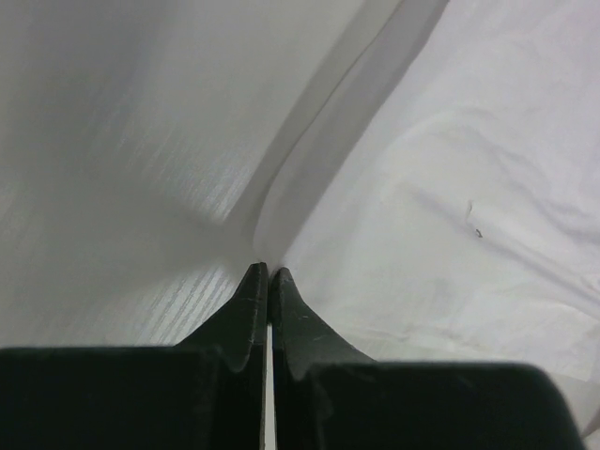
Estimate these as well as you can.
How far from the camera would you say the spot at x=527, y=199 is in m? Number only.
0.239
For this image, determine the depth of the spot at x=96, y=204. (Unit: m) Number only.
0.130
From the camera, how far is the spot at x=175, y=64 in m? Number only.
0.131
